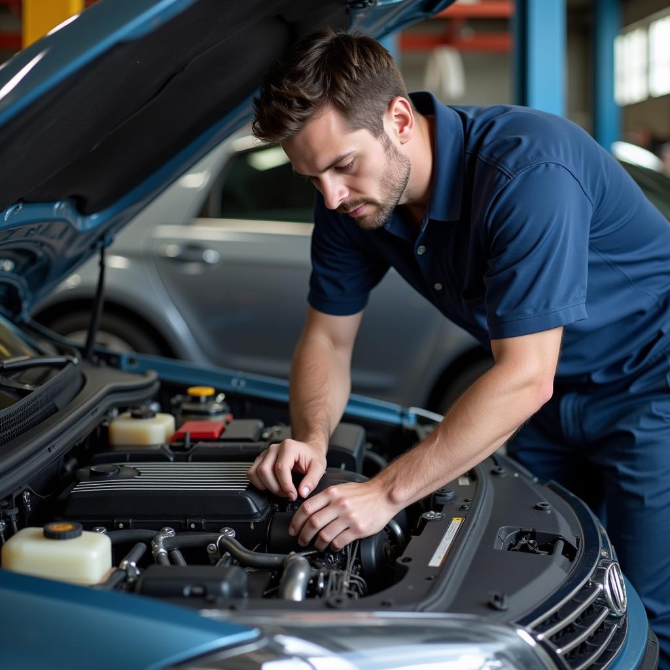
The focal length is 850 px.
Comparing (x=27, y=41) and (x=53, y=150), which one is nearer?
(x=53, y=150)

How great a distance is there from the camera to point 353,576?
52.7 inches

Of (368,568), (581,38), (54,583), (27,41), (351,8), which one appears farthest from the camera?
(581,38)

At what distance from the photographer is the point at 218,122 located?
202cm

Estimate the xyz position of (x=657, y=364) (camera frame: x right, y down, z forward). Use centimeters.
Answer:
(68, 6, 179)

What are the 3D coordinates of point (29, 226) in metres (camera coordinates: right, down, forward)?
(-0.63, -0.23, 1.75)

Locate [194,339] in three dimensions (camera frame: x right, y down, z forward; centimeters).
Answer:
(-62, 2, 376)

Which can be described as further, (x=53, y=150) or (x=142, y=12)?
(x=53, y=150)

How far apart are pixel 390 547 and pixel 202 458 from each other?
1.53ft

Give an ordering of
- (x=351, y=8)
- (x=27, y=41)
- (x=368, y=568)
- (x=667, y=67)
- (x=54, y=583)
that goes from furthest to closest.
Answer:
(x=667, y=67) → (x=27, y=41) → (x=351, y=8) → (x=368, y=568) → (x=54, y=583)

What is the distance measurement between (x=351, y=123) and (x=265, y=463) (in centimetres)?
64

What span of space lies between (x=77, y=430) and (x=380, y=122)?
835mm

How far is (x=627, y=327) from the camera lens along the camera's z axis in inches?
70.9

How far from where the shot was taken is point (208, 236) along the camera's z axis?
148 inches

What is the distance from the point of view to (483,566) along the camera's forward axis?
1323mm

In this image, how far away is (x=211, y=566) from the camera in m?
1.22

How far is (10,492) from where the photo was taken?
1378mm

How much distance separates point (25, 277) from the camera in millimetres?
2111

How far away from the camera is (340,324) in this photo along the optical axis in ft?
6.79

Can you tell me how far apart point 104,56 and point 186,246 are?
252 centimetres

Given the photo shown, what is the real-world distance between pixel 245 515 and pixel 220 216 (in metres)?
2.52

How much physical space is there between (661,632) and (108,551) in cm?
113

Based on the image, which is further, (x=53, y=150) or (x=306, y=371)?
(x=306, y=371)
